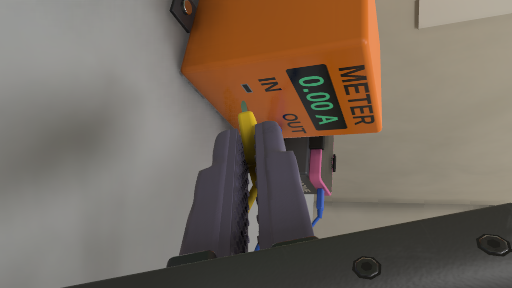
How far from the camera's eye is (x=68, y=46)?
0.15m

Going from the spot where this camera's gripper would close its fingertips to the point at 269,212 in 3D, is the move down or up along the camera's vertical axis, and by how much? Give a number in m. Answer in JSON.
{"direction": "down", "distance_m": 0.019}

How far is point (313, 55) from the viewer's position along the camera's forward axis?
190mm

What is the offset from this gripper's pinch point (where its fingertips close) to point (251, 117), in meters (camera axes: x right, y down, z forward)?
(0.000, -0.012, 0.000)

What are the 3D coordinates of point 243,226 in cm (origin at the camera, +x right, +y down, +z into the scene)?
(-0.4, 2.7, 11.0)

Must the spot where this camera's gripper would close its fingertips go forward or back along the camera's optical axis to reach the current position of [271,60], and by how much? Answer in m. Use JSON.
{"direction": "forward", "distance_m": 0.046}

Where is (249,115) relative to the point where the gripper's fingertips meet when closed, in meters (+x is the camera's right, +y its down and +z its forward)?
(-0.001, -0.013, 0.000)

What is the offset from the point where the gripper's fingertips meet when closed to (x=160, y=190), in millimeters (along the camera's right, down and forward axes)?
(-56, 28, 50)

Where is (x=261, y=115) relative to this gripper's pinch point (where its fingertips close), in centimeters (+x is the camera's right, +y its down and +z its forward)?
(0.6, -2.3, 10.9)

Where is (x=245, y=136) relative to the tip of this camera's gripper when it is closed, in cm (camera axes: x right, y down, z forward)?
(-0.3, -0.4, -0.3)

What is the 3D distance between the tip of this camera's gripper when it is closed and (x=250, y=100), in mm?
96

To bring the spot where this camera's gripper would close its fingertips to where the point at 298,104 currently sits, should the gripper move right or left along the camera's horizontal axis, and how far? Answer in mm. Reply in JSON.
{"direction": "right", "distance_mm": 33}

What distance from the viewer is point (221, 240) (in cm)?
8.9

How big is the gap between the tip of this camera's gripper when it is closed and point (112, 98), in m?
0.08

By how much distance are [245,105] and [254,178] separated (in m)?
0.04

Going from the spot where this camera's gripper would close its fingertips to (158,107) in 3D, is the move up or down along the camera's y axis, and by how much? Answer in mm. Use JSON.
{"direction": "up", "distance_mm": 23}

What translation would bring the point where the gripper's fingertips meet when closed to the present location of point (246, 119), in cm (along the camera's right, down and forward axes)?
(-0.2, -1.1, 0.0)

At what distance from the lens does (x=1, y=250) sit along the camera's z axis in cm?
12.1
